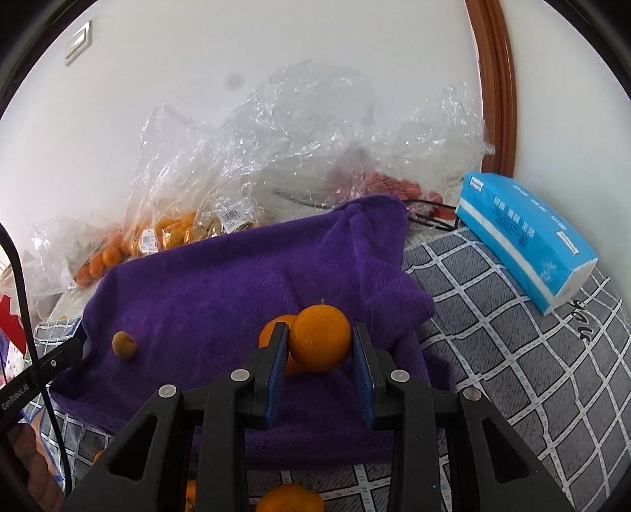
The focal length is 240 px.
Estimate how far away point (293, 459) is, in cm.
9.0
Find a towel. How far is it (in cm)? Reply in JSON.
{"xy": [196, 306], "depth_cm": 21.3}
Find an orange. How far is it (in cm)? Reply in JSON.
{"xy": [320, 338], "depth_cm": 10.2}
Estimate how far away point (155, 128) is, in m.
0.232
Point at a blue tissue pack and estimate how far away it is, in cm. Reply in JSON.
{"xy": [516, 240], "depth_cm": 15.9}
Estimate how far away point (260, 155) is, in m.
0.245
